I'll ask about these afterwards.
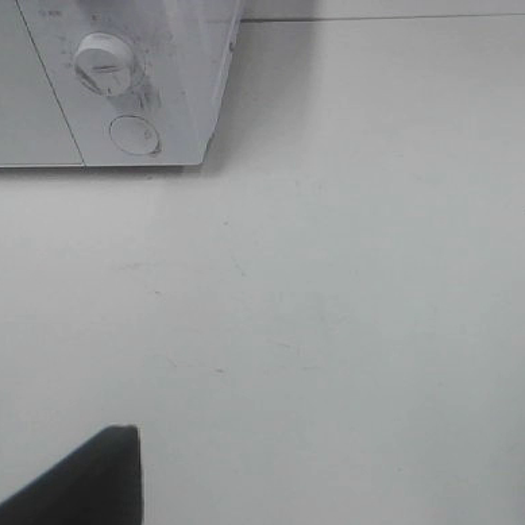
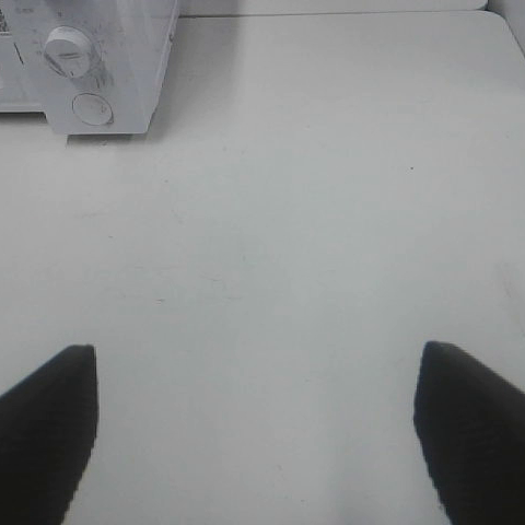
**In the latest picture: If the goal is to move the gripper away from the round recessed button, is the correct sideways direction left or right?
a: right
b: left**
a

